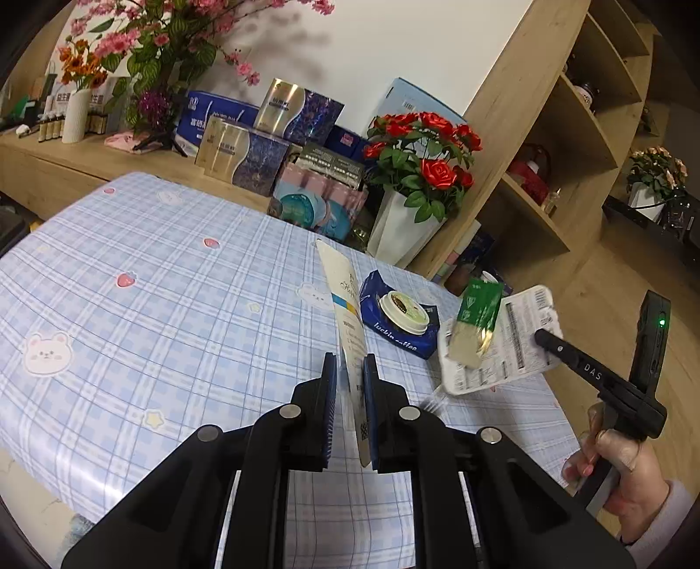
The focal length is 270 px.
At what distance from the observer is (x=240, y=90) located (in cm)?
67.5

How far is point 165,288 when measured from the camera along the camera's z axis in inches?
10.70

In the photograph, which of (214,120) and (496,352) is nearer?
(496,352)

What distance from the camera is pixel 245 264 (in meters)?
0.388

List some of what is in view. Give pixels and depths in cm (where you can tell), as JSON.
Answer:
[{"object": "blue Luckin Coffee sleeve", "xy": [400, 339], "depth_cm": 39.7}, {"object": "white printed wrapper", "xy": [503, 346], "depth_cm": 29.1}, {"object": "cream card wrapper", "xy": [346, 307]}, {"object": "green sachet", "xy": [479, 307], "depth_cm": 31.7}, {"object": "white cup lid", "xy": [403, 311], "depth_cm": 40.3}, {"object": "checked tablecloth", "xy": [145, 272], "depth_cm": 27.0}]

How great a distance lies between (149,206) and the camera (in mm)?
369

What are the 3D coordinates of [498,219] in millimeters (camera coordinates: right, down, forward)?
(621, -291, 957)

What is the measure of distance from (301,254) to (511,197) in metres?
0.697

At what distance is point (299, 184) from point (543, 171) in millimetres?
922

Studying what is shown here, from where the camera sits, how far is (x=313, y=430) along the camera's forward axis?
7.0 cm

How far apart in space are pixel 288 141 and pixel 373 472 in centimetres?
76.4

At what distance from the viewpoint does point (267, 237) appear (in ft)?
1.581

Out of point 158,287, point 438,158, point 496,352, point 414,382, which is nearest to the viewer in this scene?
point 158,287

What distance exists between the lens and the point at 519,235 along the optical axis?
2.950ft

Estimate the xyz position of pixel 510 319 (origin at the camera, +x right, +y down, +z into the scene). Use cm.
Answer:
(20.4, 3.6, 29.3)

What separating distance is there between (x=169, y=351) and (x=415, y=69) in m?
1.008

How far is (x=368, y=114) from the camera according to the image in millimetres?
762

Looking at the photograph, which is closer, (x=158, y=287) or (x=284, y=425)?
(x=284, y=425)
